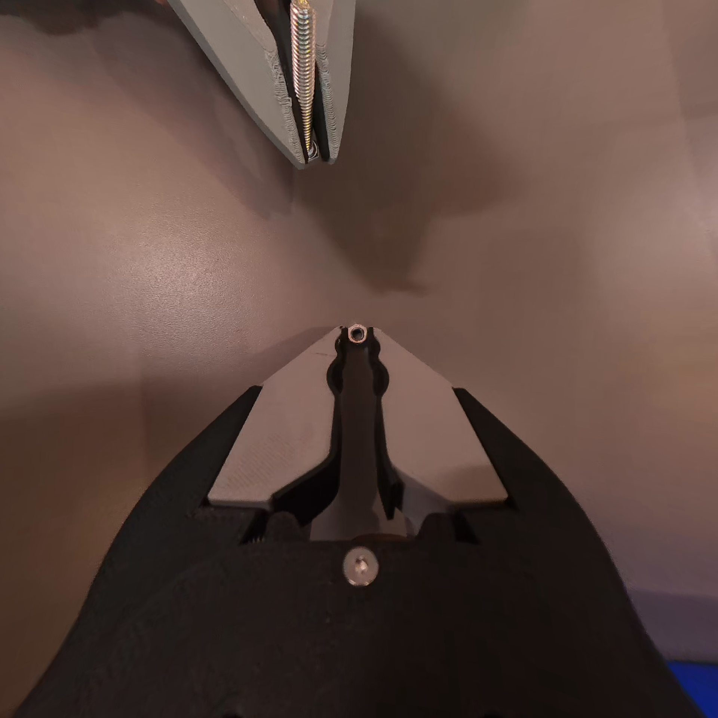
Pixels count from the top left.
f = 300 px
Say the depth of the point at column 468, row 144. (Unit: centimeters) A rough figure will do. Answer: around 17cm
Could you check if the point at column 607, row 252 is closer to the camera than 40cm? Answer: yes
Given 10cm, is the point at column 459, row 455 nearer the camera than that? Answer: yes
